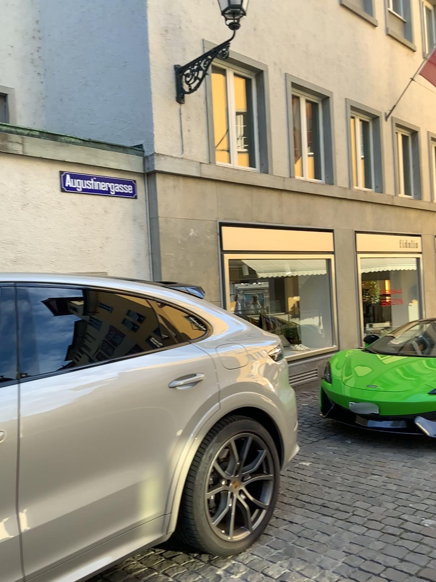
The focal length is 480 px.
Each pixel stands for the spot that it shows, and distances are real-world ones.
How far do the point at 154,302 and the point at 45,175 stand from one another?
2643 mm

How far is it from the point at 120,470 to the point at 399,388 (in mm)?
3139

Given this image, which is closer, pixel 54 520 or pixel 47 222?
pixel 54 520

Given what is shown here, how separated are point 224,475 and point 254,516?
32 centimetres

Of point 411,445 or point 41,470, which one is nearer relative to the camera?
point 41,470

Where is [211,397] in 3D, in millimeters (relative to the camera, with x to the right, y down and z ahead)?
(-31, 605, 2594)

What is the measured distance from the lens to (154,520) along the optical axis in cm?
234

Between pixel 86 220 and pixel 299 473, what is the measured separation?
3.15 metres

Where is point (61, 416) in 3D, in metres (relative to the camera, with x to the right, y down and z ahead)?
(-0.65, 0.55, 2.01)

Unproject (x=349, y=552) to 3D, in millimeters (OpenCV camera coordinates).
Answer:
(716, 1444, 2617)

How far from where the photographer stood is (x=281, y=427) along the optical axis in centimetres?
303

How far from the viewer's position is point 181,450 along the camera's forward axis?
2438mm

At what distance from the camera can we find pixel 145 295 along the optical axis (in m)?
2.72

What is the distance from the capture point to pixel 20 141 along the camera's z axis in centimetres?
456

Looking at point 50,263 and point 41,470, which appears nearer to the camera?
point 41,470

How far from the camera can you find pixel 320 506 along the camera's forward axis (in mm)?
3201

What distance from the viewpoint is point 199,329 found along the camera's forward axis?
2.86 metres

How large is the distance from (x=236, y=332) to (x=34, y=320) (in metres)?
1.28

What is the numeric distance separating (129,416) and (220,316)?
0.99 m

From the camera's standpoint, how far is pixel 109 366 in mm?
2258

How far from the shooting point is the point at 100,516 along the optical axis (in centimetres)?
210
